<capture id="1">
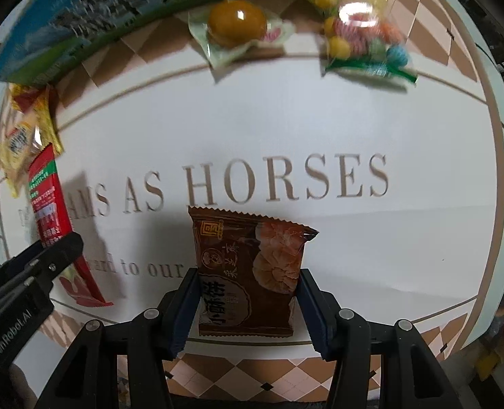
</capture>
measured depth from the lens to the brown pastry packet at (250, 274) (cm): 10
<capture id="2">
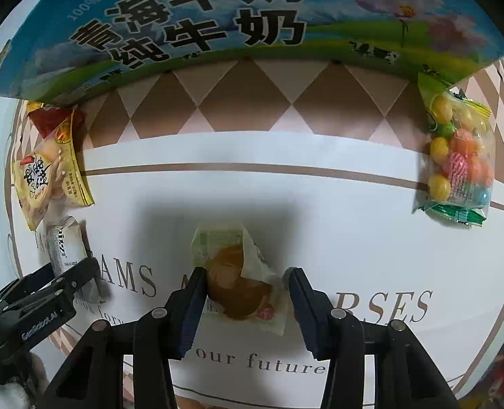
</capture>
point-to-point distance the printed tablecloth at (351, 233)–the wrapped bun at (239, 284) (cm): 10
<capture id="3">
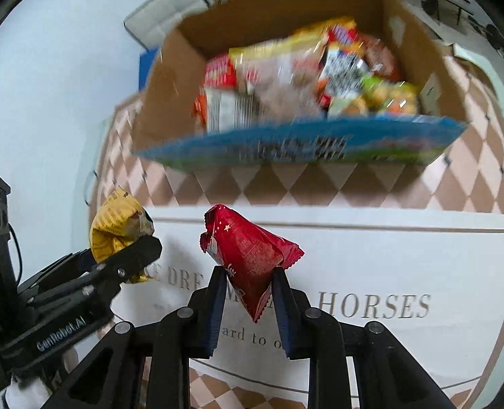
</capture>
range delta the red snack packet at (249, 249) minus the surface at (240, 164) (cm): -16
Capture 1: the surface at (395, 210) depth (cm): 13
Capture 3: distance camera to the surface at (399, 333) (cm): 16
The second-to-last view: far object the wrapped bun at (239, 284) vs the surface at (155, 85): surface at (155, 85)
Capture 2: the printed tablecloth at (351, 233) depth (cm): 15
